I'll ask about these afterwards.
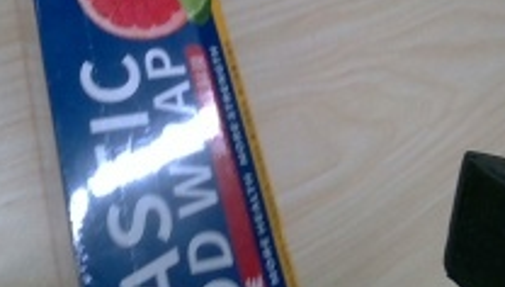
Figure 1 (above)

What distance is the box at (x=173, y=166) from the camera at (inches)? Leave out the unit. 4.6
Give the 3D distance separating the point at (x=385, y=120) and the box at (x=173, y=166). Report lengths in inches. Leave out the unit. 5.0
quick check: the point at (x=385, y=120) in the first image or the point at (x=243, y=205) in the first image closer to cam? point at (x=243, y=205) in the first image
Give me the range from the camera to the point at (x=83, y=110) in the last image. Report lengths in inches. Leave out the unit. 4.5
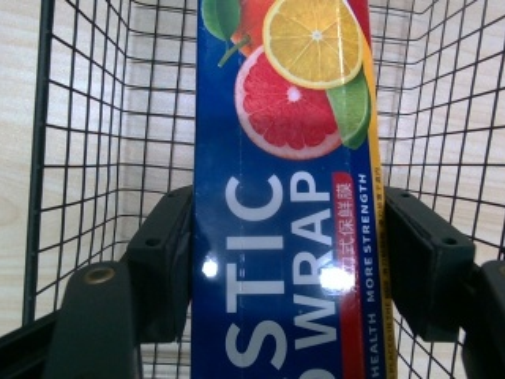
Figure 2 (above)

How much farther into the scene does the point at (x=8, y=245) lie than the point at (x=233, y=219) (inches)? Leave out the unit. 3.7
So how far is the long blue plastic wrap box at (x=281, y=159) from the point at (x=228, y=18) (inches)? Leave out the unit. 1.5
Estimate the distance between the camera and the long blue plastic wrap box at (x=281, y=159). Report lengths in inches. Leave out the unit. 3.1
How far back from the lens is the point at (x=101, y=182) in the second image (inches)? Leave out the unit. 6.7
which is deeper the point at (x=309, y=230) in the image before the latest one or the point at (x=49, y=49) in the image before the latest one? point at (x=309, y=230) in the image before the latest one
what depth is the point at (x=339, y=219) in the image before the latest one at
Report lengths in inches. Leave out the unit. 7.8
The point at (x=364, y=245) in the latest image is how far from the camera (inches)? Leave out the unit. 3.0
